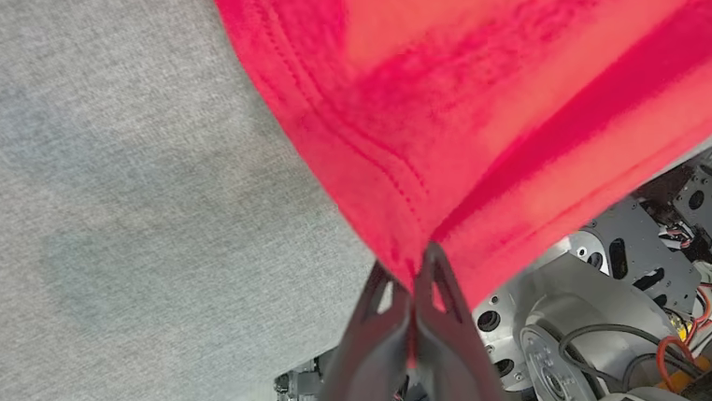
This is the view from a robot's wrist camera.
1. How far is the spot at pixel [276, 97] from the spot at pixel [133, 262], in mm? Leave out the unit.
79
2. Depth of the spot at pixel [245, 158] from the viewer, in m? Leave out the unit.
0.167
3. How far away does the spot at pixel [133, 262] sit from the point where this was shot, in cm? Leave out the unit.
17.0
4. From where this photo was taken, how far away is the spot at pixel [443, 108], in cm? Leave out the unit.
16.9
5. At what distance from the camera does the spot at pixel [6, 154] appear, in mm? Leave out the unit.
146
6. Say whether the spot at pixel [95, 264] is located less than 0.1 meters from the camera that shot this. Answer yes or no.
No.
